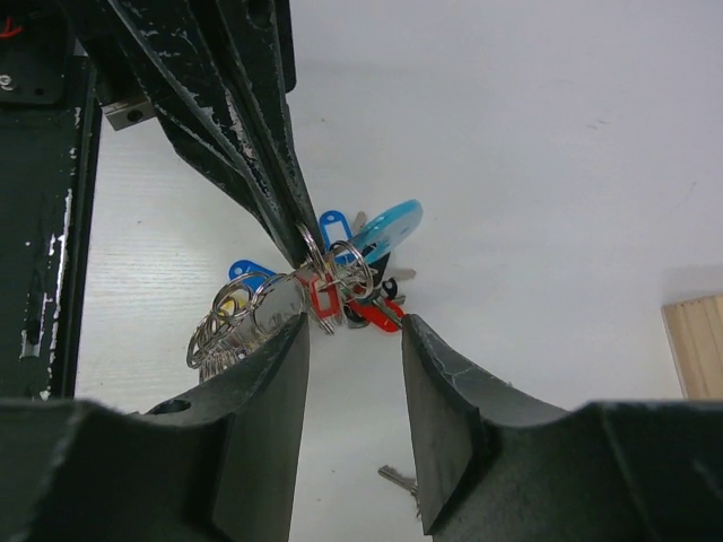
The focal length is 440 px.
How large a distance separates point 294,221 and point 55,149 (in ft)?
0.916

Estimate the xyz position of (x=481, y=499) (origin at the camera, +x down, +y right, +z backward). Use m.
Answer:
(0.032, 0.017, -0.062)

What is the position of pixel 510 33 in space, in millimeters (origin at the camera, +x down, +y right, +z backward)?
(-243, 151, -443)

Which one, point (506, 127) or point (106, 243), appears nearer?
point (106, 243)

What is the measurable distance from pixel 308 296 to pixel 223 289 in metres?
0.090

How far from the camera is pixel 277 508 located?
90 millimetres

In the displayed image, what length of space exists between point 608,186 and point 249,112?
0.392 metres

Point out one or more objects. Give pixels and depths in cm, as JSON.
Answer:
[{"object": "black plate", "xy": [28, 136], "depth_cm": 32.3}, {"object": "keys", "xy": [338, 282], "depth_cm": 16.6}]

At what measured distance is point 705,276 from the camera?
41.3 cm

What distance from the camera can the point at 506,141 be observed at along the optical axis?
0.408m

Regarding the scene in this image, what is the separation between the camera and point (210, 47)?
0.127 meters

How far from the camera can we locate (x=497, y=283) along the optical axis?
1.213 feet

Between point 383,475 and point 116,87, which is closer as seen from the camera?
point 116,87

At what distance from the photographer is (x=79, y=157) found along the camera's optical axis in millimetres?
328

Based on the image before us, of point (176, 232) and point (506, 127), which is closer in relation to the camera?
point (176, 232)

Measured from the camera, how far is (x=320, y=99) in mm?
381

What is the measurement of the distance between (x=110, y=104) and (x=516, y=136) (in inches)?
13.78

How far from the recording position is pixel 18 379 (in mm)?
284
